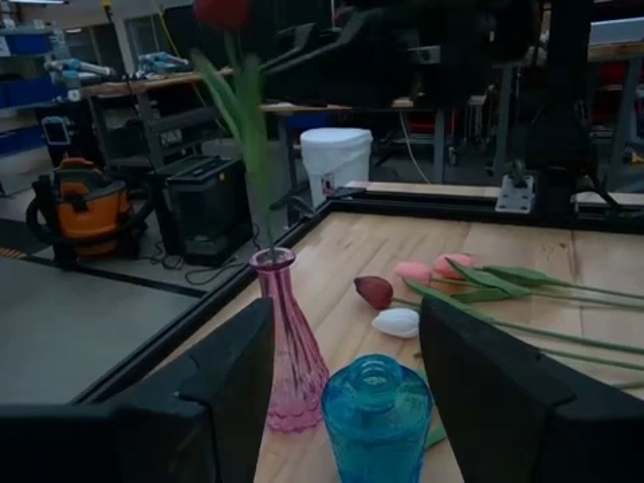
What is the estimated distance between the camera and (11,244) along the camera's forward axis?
9.851 feet

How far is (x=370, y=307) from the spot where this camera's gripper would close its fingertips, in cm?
40.2

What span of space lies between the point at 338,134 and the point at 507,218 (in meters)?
2.063

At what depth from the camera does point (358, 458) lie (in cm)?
25.7

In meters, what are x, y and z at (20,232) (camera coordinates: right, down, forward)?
(-2.283, -0.066, 3.217)

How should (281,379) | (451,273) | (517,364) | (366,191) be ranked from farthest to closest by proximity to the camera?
(366,191)
(451,273)
(281,379)
(517,364)

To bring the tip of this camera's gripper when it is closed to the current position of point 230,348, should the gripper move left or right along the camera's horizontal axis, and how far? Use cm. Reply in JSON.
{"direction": "left", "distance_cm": 2.4}

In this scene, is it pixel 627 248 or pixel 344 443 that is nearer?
pixel 344 443

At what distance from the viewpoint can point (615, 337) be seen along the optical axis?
416 mm

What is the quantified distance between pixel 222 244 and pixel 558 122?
217.2 cm

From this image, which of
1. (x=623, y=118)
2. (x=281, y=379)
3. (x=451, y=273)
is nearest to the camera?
(x=281, y=379)

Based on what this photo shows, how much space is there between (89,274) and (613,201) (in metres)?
2.614

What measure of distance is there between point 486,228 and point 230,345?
0.654 m

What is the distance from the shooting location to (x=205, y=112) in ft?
11.487

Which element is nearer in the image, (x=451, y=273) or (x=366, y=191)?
(x=451, y=273)

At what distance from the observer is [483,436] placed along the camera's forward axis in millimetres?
77

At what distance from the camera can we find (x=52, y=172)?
8.416ft

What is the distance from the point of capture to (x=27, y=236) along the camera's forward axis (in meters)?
3.141

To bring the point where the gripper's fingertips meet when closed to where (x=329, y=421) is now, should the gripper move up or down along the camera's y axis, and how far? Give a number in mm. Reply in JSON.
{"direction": "down", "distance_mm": 89}

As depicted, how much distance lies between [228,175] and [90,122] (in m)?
1.750

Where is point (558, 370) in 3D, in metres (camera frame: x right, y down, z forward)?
(0.038, 0.021, 0.070)

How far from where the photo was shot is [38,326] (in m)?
2.053

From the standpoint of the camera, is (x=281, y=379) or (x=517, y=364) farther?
(x=281, y=379)

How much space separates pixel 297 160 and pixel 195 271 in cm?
138.2

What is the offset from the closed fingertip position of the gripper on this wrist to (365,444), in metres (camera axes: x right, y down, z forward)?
(0.017, 0.097, 0.140)

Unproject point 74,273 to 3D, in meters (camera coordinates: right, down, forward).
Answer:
(-1.483, 0.189, 2.555)

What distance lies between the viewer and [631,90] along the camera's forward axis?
2182 millimetres
